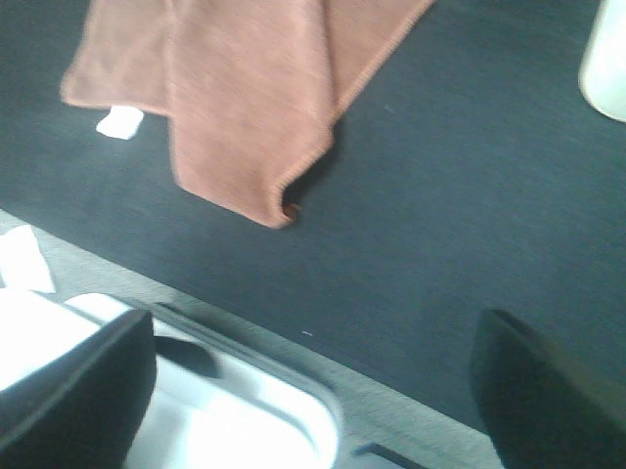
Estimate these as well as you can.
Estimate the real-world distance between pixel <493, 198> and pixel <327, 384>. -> 18.4 cm
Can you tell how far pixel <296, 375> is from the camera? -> 36.8 cm
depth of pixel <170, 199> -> 40.8 cm
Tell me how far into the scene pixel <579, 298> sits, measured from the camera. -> 34.1 cm
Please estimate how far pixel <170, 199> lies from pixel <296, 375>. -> 17.5 cm
